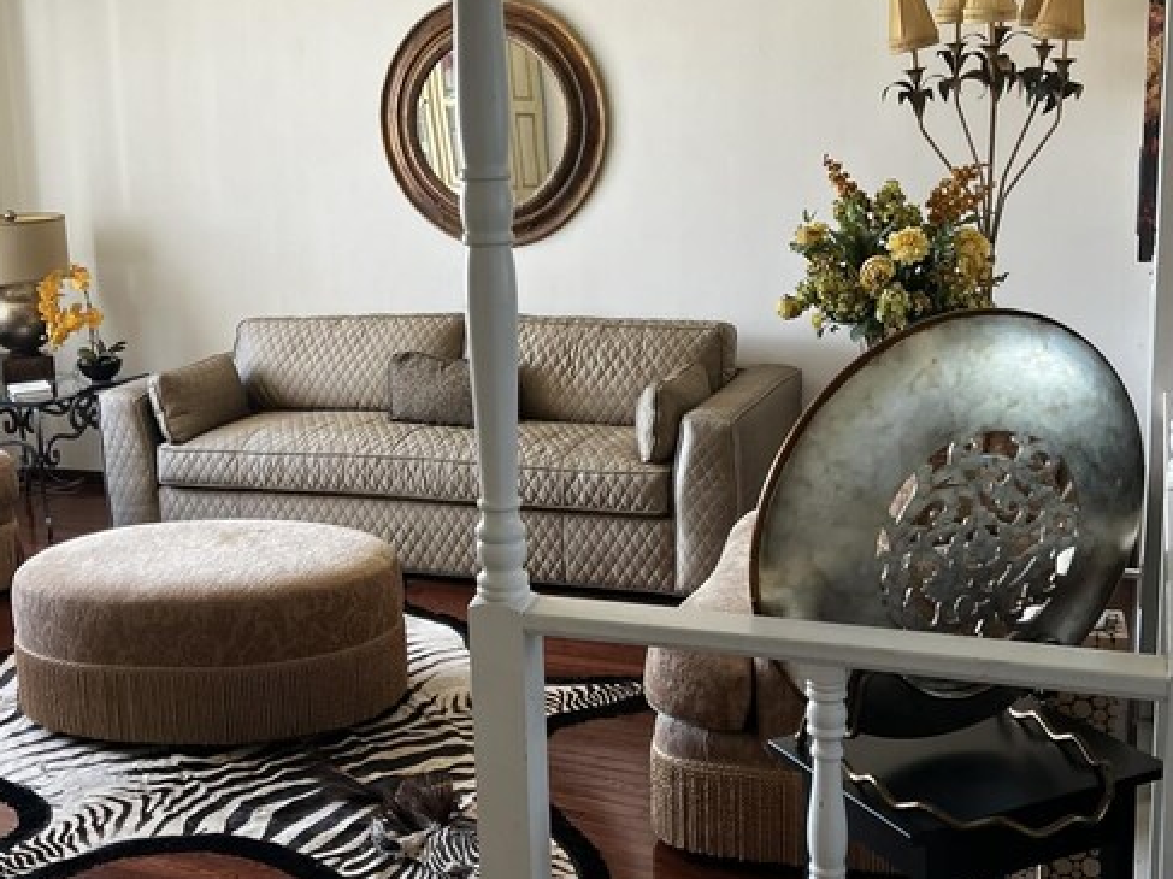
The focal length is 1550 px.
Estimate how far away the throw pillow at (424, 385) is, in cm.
568.4
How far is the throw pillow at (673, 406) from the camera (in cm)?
507.4
